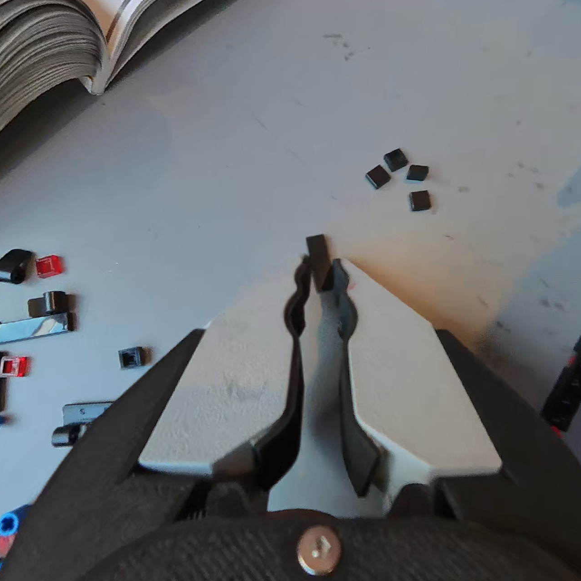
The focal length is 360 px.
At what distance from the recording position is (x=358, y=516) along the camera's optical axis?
0.439 feet

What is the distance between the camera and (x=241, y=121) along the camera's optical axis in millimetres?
171

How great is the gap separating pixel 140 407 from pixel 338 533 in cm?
4.7

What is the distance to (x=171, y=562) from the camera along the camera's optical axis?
0.163ft

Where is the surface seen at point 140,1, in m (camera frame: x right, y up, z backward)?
(-0.059, 0.118, -0.157)

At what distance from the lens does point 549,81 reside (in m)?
0.16

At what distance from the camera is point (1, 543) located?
14.1 centimetres

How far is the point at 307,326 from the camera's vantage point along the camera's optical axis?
15.0 centimetres

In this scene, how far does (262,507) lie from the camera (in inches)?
5.23

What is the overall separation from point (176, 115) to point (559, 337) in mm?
193

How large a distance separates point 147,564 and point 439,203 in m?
0.15

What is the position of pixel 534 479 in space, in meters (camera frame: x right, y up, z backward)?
(0.042, -0.032, -0.058)

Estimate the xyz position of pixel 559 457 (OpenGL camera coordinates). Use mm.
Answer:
(49, -30, -60)

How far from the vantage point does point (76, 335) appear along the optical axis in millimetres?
157

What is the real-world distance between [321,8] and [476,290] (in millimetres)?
155

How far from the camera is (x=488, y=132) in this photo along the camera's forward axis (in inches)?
6.28
